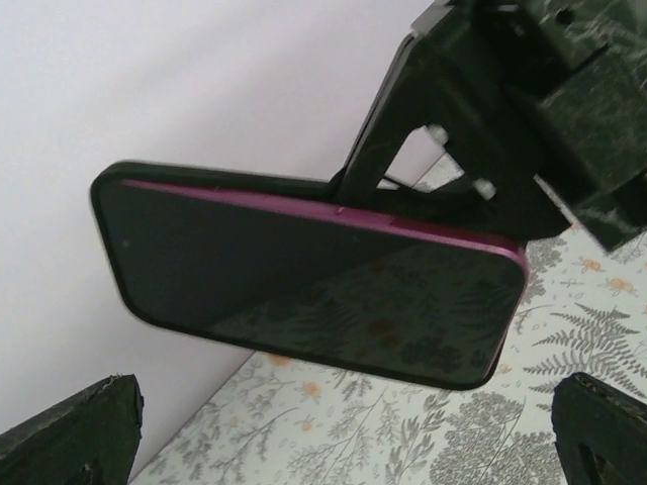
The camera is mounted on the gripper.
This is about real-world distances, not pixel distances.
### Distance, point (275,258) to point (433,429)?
Estimated: 33.6 centimeters.

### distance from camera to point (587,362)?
I'd say 40.5 centimeters.

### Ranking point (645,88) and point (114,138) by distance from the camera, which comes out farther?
Point (114,138) is further away.

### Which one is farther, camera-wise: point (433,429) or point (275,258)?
Point (433,429) is further away.

